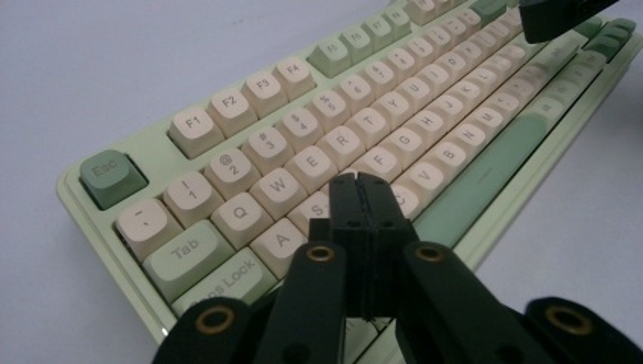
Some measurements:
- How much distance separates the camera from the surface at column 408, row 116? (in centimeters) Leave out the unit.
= 17.1
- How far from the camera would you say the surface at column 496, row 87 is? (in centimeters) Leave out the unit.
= 19.2
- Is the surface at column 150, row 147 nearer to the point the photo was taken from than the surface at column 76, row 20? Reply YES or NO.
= YES.
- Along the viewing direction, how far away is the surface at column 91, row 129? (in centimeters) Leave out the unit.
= 18.4
